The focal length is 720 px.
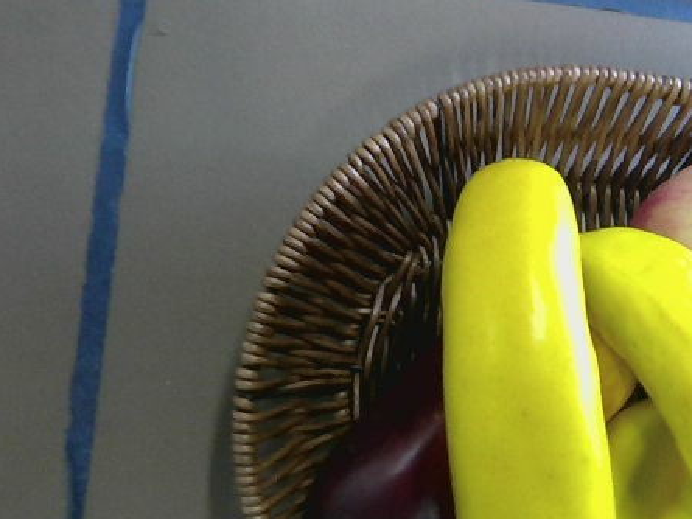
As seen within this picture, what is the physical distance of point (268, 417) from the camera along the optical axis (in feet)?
0.750

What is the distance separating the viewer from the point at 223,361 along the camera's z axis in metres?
0.266

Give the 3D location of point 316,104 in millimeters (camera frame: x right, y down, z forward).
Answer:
(-11, -59, 274)

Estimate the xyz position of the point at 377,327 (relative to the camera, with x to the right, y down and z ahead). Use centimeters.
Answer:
(1.1, 2.5, 26.5)

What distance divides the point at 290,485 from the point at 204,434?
4.5 cm

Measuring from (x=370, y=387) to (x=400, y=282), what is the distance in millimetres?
40

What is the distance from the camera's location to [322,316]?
0.817ft

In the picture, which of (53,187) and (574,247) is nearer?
(574,247)

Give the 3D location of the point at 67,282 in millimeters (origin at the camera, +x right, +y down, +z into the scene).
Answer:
(-100, 8, 259)

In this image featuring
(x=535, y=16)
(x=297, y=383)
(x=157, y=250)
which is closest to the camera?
(x=297, y=383)

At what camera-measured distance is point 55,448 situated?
0.844 feet

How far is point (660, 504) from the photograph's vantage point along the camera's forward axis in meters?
0.206

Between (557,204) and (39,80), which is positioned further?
(39,80)

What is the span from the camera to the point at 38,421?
25.7cm

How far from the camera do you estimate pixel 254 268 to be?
0.269 m

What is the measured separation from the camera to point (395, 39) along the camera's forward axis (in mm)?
279

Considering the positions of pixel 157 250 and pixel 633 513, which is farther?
pixel 157 250

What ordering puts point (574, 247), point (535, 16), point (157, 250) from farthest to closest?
point (535, 16)
point (157, 250)
point (574, 247)

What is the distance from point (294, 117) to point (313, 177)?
2.4cm

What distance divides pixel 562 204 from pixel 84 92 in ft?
0.570

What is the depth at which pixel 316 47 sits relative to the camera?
10.82 inches

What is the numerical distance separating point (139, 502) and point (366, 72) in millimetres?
180

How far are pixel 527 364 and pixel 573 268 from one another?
0.106 ft
